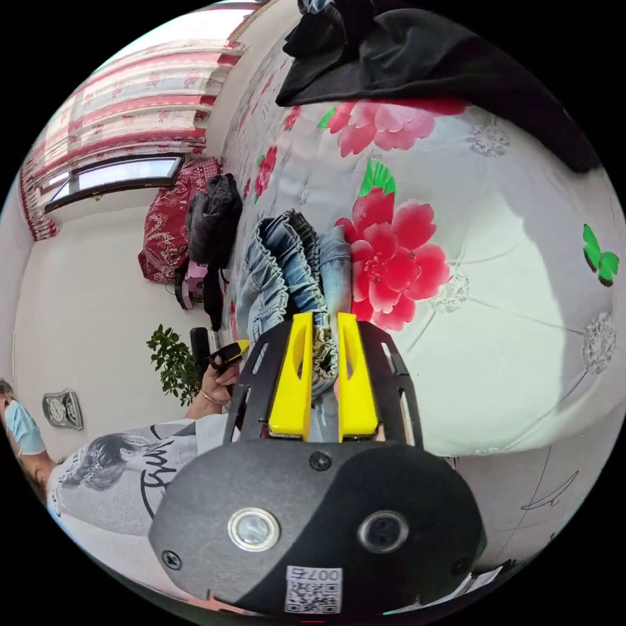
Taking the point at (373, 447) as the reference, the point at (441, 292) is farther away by 67 millimetres.
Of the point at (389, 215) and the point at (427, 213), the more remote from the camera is the point at (389, 215).
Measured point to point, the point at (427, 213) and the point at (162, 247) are 1530 millimetres apart.
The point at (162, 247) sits 976 millimetres from the camera.
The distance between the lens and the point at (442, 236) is 106 millimetres.
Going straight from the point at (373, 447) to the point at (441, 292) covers 116 millimetres.
